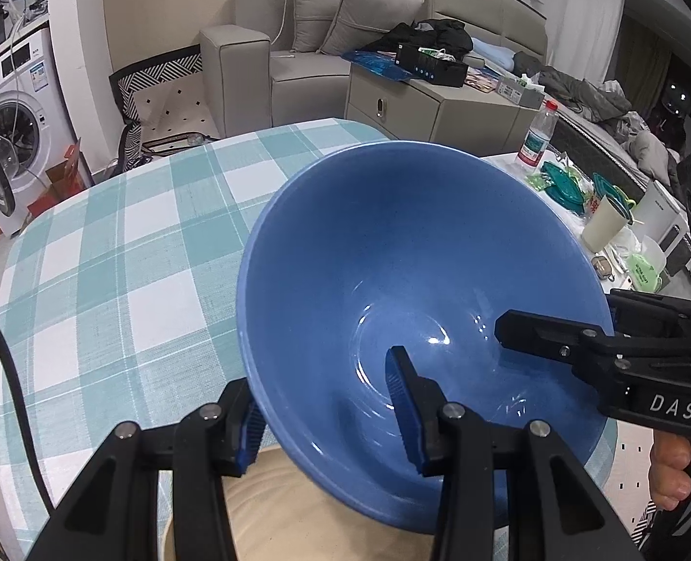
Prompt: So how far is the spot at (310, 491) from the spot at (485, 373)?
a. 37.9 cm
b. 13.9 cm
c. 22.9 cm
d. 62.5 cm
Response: b

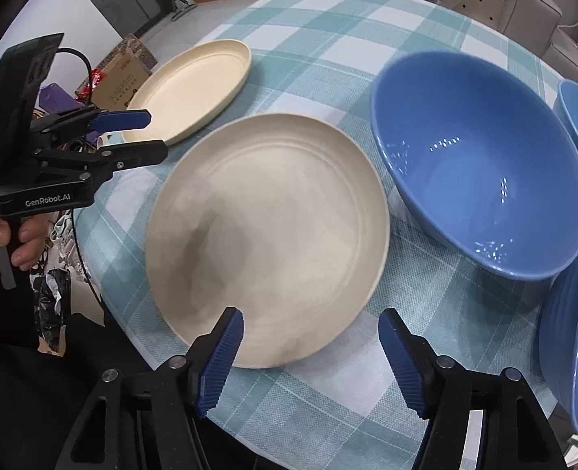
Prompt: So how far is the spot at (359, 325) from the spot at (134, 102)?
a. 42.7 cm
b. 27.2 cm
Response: a

